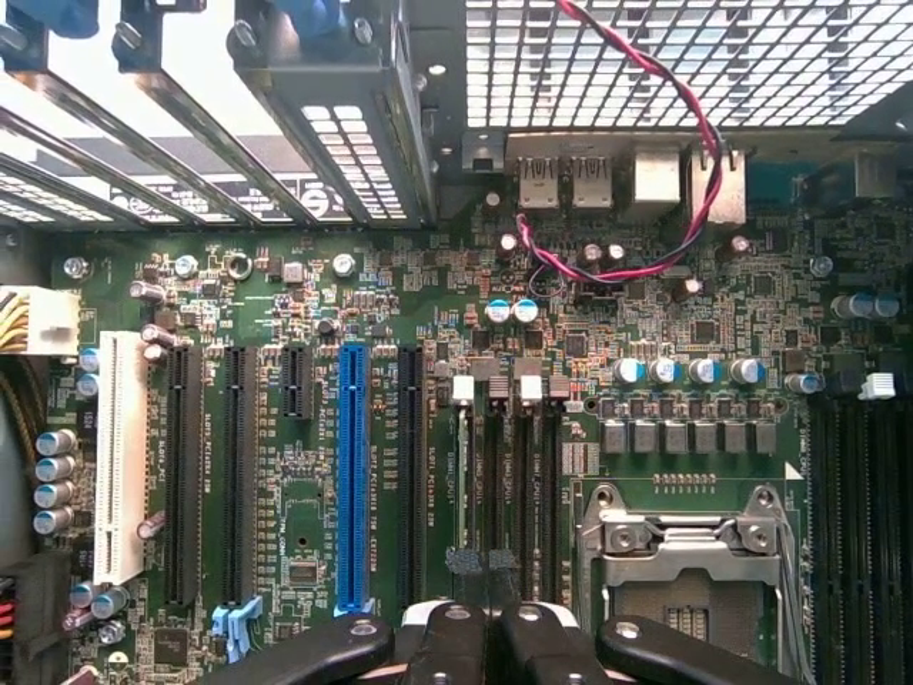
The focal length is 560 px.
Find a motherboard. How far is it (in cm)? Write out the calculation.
Location: (378, 421)
Endpoints: (76, 444), (809, 435)
Size in the image = √((809 - 76)² + (444 - 435)²) = 733 px
True size ≈ 26.4 cm
Distance = focal length × true size / size in the image = 560 × 26.4 / 733 = 20.2 cm
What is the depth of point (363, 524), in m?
0.19
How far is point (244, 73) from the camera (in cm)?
9.8
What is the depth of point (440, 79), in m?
0.14
